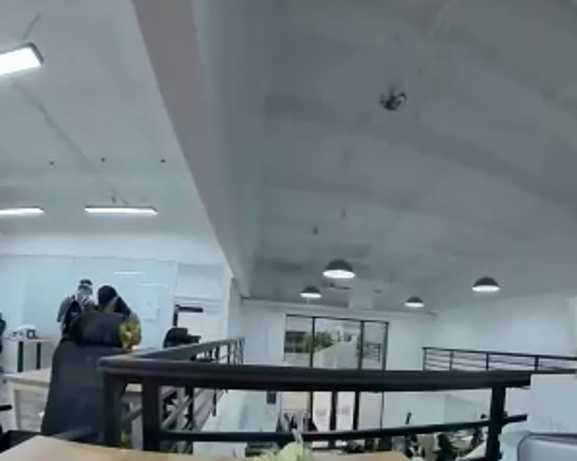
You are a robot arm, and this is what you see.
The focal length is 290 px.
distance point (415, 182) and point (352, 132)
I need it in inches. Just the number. 57.0
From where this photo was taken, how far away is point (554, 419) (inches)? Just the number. 24.5
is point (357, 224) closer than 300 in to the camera Yes.
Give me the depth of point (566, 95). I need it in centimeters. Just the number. 224.9
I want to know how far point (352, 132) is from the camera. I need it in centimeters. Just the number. 371.9
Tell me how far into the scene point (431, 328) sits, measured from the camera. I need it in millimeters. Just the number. 6828
